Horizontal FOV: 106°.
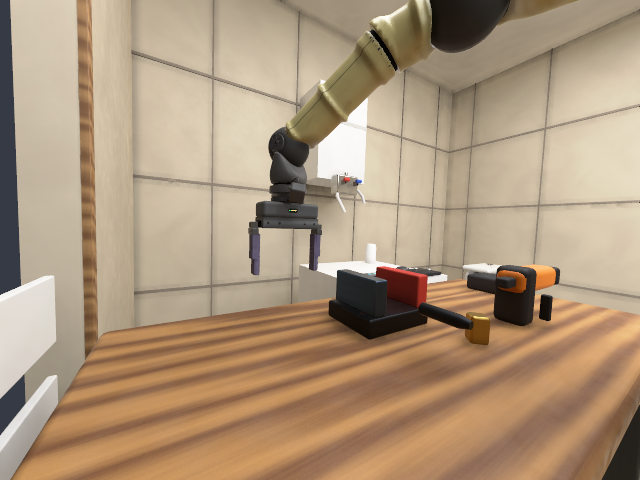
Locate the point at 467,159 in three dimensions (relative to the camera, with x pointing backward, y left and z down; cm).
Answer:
(-262.0, -158.6, -86.6)

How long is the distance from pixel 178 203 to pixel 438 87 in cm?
281.0

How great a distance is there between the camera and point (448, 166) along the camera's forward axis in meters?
2.800

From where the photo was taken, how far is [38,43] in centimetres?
52.7

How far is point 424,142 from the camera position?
2566 mm

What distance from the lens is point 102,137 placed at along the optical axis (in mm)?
757

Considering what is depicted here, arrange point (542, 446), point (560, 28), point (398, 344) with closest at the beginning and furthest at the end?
point (542, 446) < point (398, 344) < point (560, 28)

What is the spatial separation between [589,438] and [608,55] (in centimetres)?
284.8

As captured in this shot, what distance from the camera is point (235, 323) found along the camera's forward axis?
467mm

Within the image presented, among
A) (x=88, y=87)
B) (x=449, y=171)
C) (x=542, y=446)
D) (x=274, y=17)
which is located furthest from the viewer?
(x=449, y=171)

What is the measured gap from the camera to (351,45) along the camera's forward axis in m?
2.012

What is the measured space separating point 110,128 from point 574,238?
296.8 centimetres

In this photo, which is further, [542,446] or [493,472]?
[542,446]

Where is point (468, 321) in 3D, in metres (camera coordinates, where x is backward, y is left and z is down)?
(-0.327, -0.200, 0.110)

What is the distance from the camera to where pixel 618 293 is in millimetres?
1727

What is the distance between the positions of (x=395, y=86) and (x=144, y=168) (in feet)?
7.220

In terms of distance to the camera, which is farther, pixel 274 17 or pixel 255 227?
pixel 274 17

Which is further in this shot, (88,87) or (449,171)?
(449,171)

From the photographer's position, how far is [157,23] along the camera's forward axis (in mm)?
1345

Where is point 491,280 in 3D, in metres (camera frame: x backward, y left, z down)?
(-0.745, -0.525, 0.124)

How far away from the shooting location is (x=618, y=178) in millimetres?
1733

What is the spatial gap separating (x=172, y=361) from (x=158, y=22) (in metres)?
1.838

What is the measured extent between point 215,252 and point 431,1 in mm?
1561
